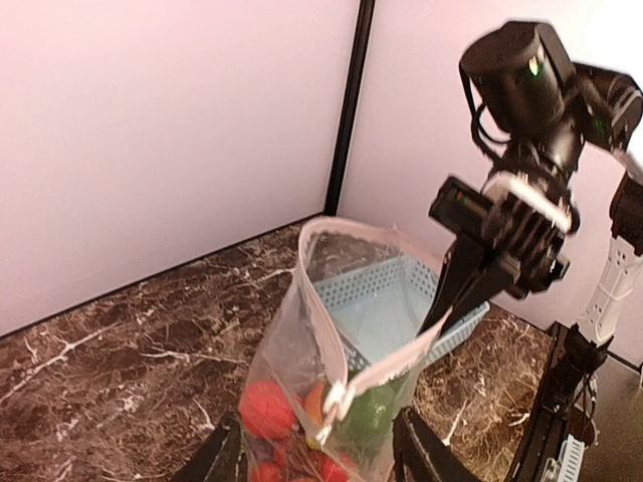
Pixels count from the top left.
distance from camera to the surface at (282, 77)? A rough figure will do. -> around 0.72 m
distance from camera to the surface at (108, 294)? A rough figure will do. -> around 0.58 m
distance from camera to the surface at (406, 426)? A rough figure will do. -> around 0.08 m
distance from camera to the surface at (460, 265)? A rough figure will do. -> around 0.20 m
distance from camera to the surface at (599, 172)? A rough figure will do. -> around 0.55 m
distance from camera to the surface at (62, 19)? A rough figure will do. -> around 0.34 m
